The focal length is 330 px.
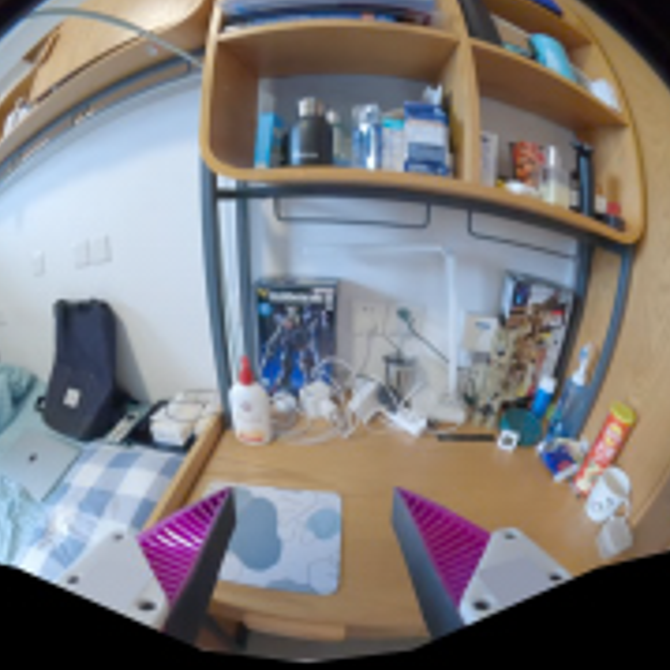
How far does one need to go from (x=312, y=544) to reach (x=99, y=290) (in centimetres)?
100.7

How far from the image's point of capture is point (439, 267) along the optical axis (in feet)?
2.539

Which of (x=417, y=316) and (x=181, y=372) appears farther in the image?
(x=181, y=372)

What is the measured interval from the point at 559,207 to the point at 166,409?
1047 mm

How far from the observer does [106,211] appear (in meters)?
0.785

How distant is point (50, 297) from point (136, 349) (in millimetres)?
497

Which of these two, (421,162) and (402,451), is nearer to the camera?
(421,162)

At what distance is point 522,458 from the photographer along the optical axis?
0.644 metres

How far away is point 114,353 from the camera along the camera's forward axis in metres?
0.893

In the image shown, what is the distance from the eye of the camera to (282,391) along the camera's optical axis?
0.850 meters

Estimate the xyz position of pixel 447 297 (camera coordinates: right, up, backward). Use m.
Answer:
(0.286, 0.099, -0.797)

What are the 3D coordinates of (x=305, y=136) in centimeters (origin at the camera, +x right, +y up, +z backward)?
(-4.2, 33.0, -46.7)

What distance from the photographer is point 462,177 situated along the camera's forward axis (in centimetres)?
47.0

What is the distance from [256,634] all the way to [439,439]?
1.047 meters

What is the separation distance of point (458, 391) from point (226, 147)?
2.578 ft

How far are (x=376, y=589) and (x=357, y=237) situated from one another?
72.7 cm

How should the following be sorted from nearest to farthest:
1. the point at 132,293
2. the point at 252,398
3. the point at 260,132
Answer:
the point at 260,132
the point at 252,398
the point at 132,293

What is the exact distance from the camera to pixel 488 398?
74.8 cm

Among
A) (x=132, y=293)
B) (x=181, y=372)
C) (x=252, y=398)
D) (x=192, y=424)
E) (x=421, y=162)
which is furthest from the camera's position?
(x=181, y=372)

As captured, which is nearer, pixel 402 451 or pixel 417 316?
pixel 402 451

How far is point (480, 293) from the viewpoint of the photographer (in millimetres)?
783

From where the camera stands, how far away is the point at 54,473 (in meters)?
0.650

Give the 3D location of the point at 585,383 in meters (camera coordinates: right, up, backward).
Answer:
(0.641, -0.101, -0.634)
